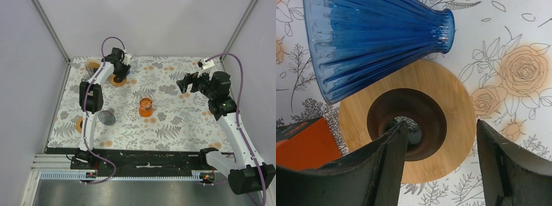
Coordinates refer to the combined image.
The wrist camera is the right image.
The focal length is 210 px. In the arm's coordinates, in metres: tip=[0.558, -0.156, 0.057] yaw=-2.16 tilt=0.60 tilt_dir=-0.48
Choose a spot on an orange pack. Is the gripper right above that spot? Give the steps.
Orange pack: pixel (297, 140)
Spot straight below the gripper: (444, 113)
Gap right in the image ~ -0.112 m
Gap up in the image ~ -0.016 m
Image right, in the arm's axes = (cos(yaw), sin(yaw)) = (cos(-2.16), sin(-2.16)) = (-0.556, -0.831)
Image up, in the arm's axes = (-sin(yaw), cos(yaw)) = (0.831, -0.556)
Move = gap right * image right + gap up * image up = -0.112 * (-0.556, -0.831) + (-0.016) * (0.831, -0.556) = (0.049, 0.102) m
Goal = tip + move = (0.558, -0.156) + (0.049, 0.102) = (0.607, -0.054) m
Distance to move = sqrt(0.049**2 + 0.102**2) = 0.113 m
Lined up (within 0.02 m)? 0.113 >= 0.02, so no
